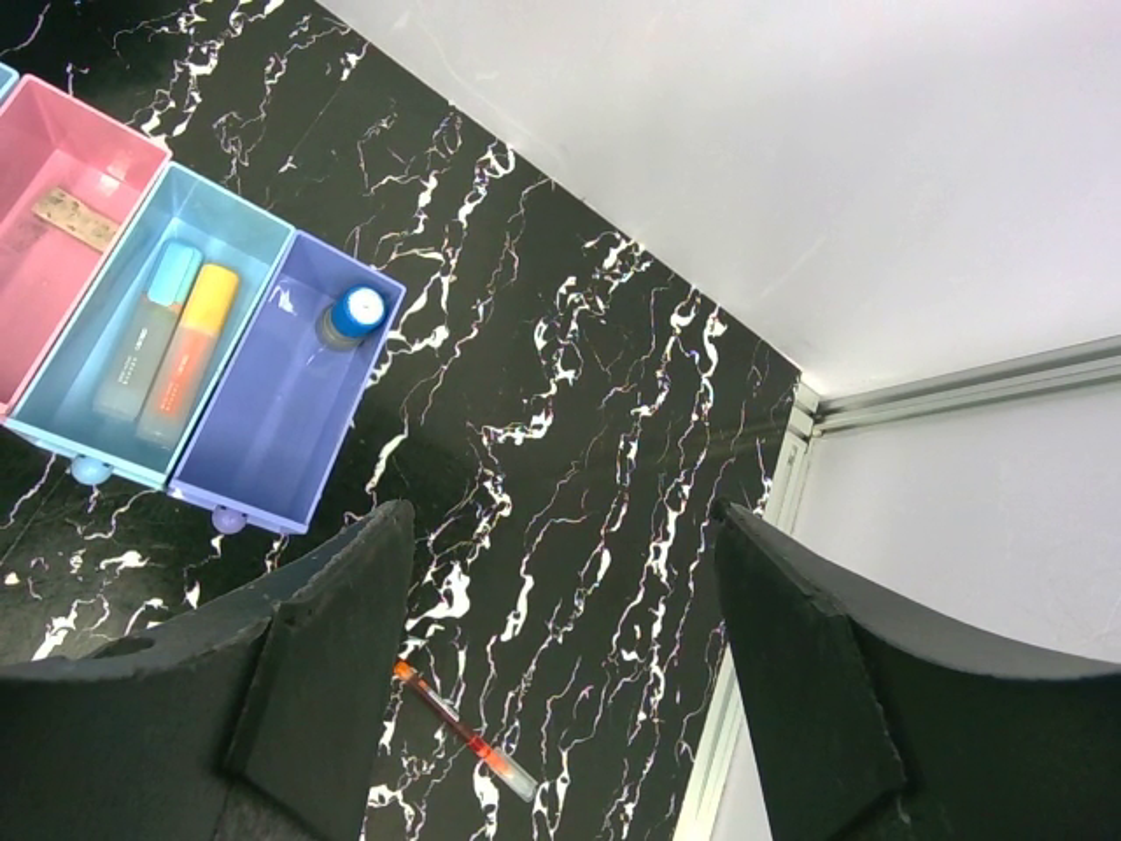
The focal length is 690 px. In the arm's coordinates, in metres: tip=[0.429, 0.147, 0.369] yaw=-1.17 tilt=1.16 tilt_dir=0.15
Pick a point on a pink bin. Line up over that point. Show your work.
Pink bin: at (63, 148)
Spot straight below the gripper: (301, 562)
Offset right in the picture: about -0.160 m
Offset up in the picture: about 0.244 m
Picture right, in the arm's axes = (cos(yaw), sin(yaw)) = (cos(-1.17), sin(-1.17)) = (0.390, -0.921)
Picture up, in the arm's axes = (-sin(yaw), cos(yaw)) = (0.921, 0.390)
Move = offset right * picture right + offset up * picture up = -0.160 * (0.390, -0.921) + 0.244 * (0.921, 0.390) = (0.162, 0.243) m
New position = tip + move = (0.429, 0.147) + (0.162, 0.243) = (0.591, 0.390) m
Length of the move = sqrt(0.162^2 + 0.243^2) = 0.292 m
Lined up before the move (within 0.02 m)? 0.292 >= 0.02, so no
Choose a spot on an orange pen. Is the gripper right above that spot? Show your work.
Orange pen: at (500, 763)
Spot straight below the gripper: (301, 562)
Offset right in the picture: about 0.147 m
Offset up in the picture: about -0.140 m
Picture right, in the arm's axes = (cos(yaw), sin(yaw)) = (cos(-1.17), sin(-1.17)) = (0.390, -0.921)
Picture up, in the arm's axes = (-sin(yaw), cos(yaw)) = (0.921, 0.390)
Move = offset right * picture right + offset up * picture up = 0.147 * (0.390, -0.921) + (-0.140) * (0.921, 0.390) = (-0.072, -0.190) m
New position = tip + move = (0.429, 0.147) + (-0.072, -0.190) = (0.357, -0.043) m
Length of the move = sqrt((-0.072)^2 + (-0.190)^2) = 0.203 m
Lined up (within 0.02 m)? 0.203 >= 0.02, so no
